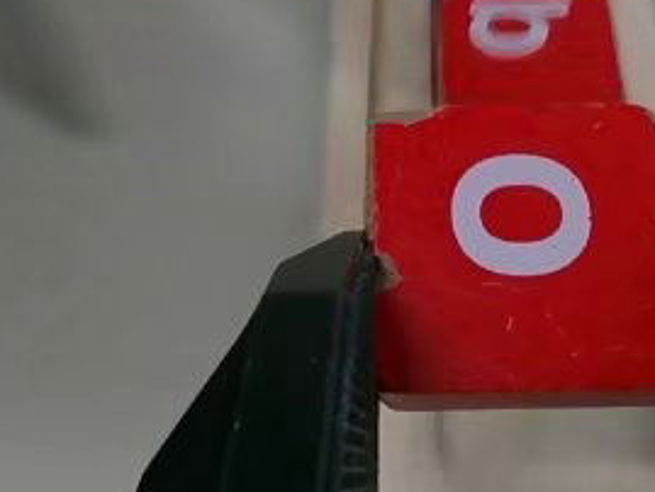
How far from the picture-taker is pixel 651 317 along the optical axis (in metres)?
0.089

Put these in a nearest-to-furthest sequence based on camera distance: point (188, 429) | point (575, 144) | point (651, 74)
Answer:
point (188, 429) < point (575, 144) < point (651, 74)

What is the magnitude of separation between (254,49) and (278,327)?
0.113m

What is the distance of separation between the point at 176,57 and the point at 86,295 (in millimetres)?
51

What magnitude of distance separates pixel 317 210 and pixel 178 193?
2.4cm

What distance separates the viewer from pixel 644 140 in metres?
0.097

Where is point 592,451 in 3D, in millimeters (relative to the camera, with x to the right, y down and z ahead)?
(38, 29, 136)

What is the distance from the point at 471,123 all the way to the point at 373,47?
0.264 feet

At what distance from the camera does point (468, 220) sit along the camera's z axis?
9.5 cm

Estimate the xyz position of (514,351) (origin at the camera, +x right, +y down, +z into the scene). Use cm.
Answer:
(1.7, 1.0, 8.8)

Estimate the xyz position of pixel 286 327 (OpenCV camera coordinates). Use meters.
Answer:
(-0.003, 0.007, 0.080)

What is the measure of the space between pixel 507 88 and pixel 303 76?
0.040 m

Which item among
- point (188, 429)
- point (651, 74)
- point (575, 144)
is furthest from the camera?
point (651, 74)

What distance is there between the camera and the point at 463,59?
0.166 m

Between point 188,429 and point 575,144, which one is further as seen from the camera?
point 575,144

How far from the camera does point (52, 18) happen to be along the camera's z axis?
19.3 centimetres

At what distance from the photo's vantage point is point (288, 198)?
165 millimetres

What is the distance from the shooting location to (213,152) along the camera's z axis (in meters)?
0.172

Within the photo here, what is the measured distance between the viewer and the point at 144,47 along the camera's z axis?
7.35 inches

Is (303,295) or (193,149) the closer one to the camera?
(303,295)

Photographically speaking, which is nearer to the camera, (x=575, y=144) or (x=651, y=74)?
(x=575, y=144)

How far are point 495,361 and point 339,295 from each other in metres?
0.016

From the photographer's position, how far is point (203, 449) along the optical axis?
6.9cm
